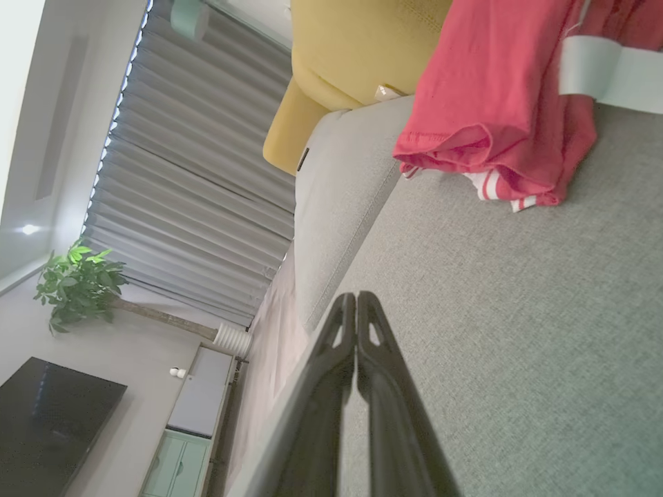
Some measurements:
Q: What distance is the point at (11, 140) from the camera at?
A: 9.0 feet
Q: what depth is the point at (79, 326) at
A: 10.3 feet
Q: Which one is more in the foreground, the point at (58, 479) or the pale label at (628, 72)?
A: the pale label at (628, 72)
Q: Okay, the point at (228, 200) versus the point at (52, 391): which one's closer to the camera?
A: the point at (52, 391)
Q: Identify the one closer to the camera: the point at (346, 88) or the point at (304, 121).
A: the point at (346, 88)
